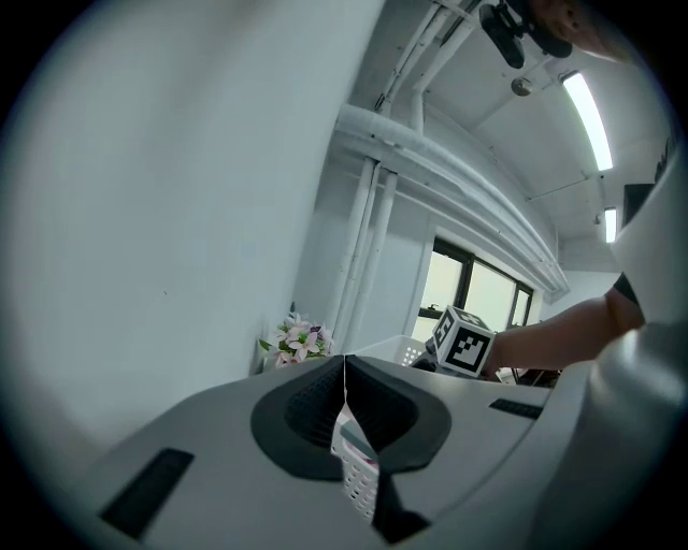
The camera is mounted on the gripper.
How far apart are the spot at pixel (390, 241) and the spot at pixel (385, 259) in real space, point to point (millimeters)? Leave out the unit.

174

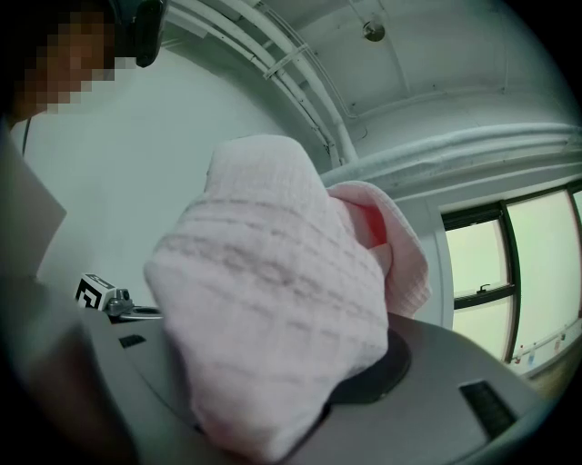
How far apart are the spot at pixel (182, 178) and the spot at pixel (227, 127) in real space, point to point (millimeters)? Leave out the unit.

509

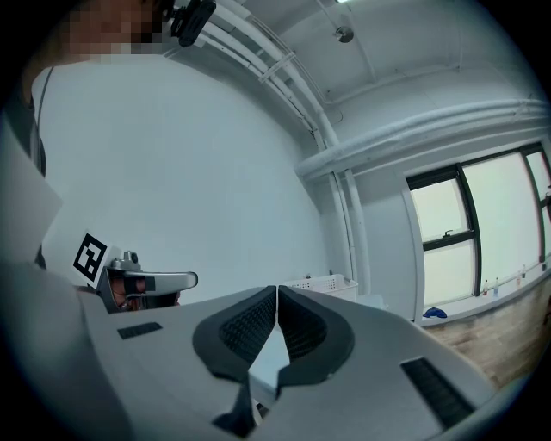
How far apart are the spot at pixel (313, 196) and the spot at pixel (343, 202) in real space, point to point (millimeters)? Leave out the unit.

438

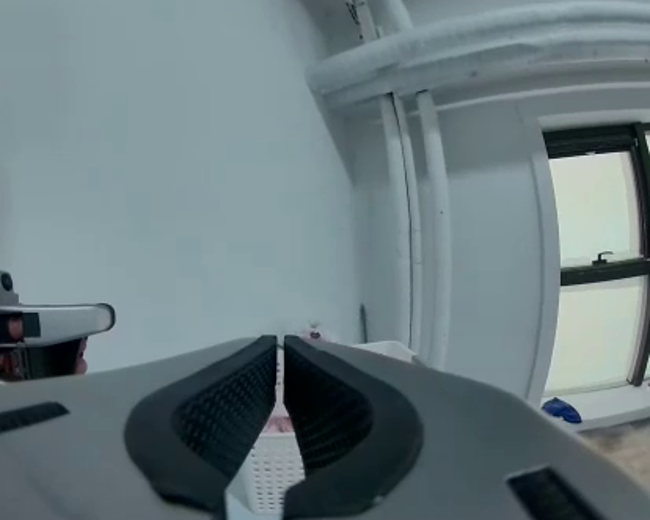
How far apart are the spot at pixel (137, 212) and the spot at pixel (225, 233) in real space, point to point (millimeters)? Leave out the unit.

244

